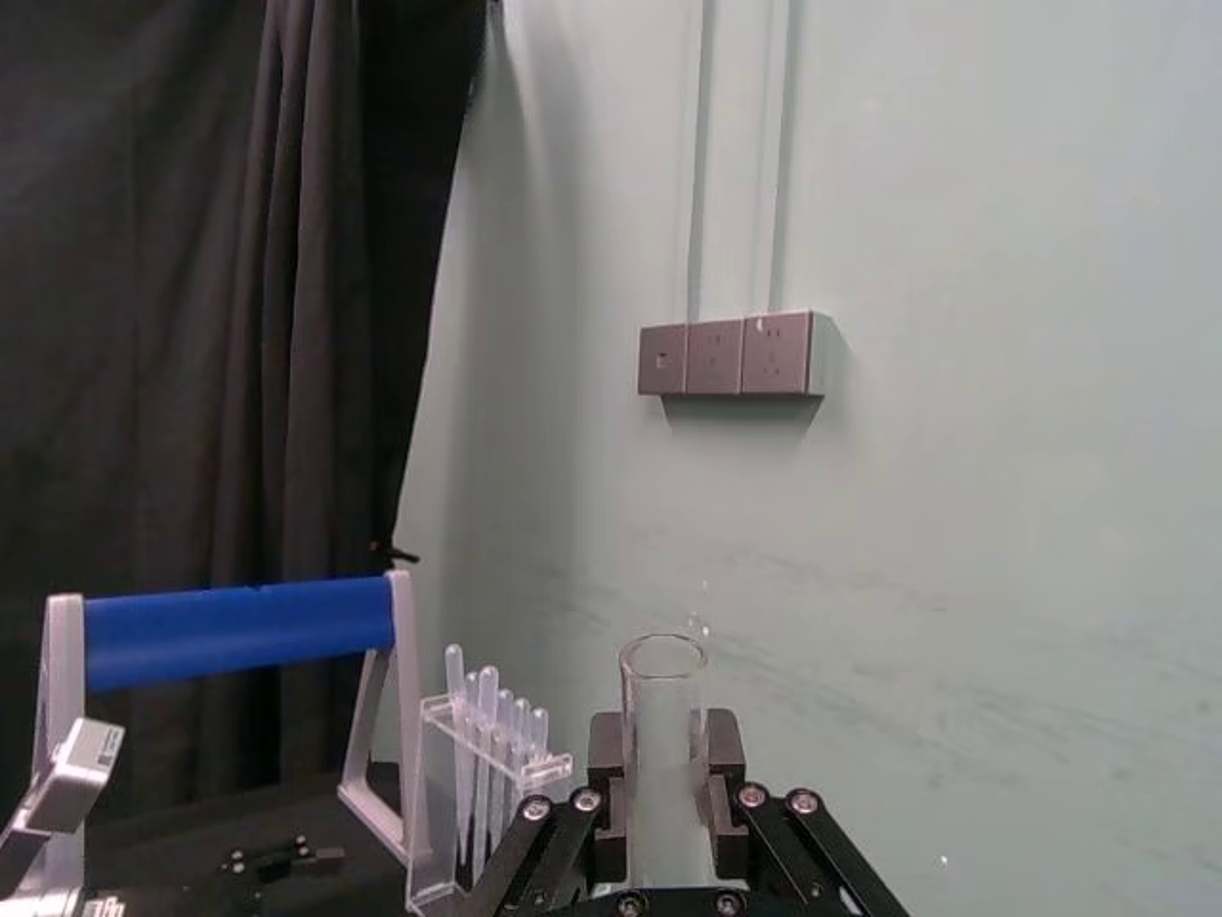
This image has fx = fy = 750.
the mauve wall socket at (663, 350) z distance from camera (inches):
37.6
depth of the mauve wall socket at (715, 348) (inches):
34.9
